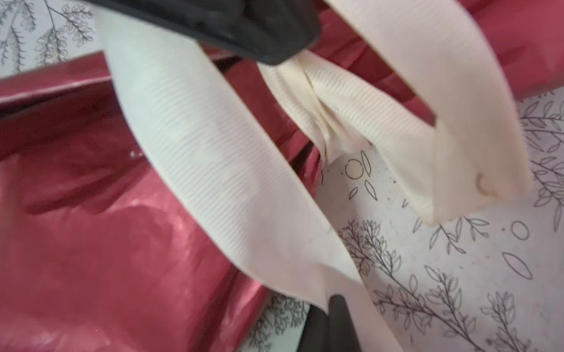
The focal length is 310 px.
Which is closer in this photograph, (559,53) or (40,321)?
(559,53)

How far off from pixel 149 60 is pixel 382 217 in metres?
0.087

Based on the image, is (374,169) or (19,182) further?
(374,169)

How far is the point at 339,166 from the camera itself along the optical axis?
11.8 centimetres

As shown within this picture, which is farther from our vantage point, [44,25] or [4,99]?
[44,25]

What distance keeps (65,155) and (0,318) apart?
0.041m

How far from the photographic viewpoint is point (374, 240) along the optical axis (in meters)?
0.111

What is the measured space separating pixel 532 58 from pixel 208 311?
0.357ft

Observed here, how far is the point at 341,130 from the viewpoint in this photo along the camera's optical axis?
0.274ft

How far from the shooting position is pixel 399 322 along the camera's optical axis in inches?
4.15

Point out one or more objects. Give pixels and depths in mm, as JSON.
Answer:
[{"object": "cream ribbon", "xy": [217, 165], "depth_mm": 72}]

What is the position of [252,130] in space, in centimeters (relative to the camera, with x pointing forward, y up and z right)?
(7.3, 1.0, -0.6)

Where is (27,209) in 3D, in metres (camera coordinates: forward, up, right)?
(0.091, -0.007, -0.063)

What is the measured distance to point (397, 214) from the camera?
0.111 meters

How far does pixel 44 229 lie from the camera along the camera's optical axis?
0.290 feet

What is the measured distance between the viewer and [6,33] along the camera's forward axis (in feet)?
0.522

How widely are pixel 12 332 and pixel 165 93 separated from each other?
7.4cm

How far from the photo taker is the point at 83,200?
8.6 centimetres
